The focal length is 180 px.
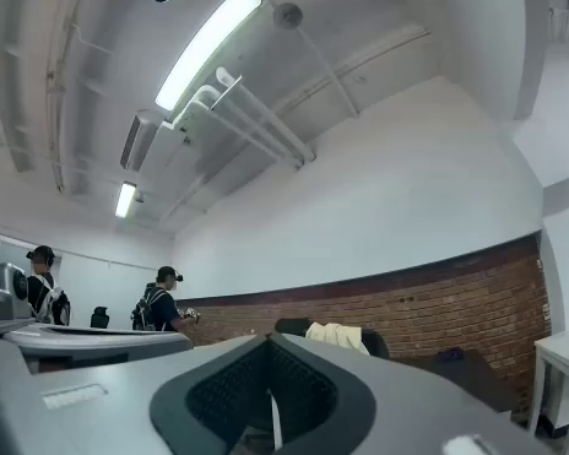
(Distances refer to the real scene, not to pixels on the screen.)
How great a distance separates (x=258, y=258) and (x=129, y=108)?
2324 mm

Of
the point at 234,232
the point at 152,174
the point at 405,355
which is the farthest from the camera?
the point at 234,232

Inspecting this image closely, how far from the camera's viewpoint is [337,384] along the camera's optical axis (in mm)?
57

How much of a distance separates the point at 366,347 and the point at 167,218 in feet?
13.70

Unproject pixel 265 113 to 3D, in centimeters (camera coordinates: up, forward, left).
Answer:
(102.4, 153.6, 15.8)

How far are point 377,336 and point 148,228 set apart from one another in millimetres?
4839

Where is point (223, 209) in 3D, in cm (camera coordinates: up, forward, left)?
(32.1, 303.7, 102.1)

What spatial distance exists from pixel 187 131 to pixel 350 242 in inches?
75.98

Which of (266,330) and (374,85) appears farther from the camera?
(266,330)

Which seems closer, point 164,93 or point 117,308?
point 164,93

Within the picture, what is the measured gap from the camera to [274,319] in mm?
1949

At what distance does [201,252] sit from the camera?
10.409 ft

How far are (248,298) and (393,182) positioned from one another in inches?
82.45

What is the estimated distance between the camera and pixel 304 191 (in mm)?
2026

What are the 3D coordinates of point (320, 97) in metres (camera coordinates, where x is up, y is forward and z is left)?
(1.334, 1.711, -0.380)

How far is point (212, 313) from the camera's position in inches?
106.56

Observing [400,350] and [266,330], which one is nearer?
[400,350]

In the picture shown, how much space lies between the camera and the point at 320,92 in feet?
5.45

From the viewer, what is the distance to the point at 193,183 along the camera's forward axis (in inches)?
110.30

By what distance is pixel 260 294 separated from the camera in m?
2.18

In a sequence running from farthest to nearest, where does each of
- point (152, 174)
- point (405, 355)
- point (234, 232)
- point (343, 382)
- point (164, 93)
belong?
point (234, 232) → point (152, 174) → point (164, 93) → point (405, 355) → point (343, 382)

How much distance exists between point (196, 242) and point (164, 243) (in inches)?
53.50

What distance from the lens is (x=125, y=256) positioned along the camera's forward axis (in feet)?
10.55
